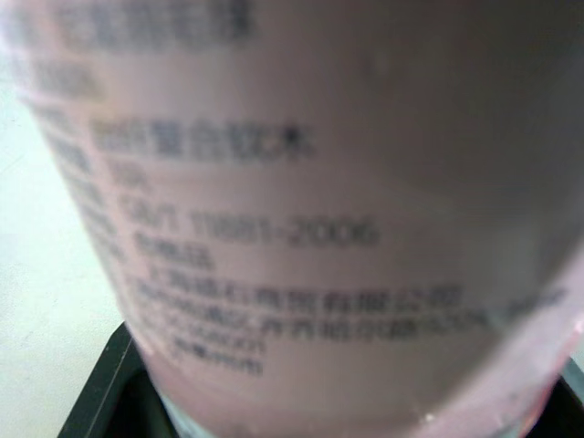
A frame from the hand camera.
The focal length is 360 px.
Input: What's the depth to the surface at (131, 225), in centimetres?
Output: About 7.5 cm.
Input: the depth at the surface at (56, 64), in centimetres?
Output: About 6.6 cm.
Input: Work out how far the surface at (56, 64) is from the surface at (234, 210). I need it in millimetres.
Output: About 44 mm.
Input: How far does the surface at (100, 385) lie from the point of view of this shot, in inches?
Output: About 2.1 in.
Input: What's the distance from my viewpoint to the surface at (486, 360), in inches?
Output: About 2.7 in.
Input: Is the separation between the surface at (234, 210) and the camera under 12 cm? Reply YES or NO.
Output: YES.
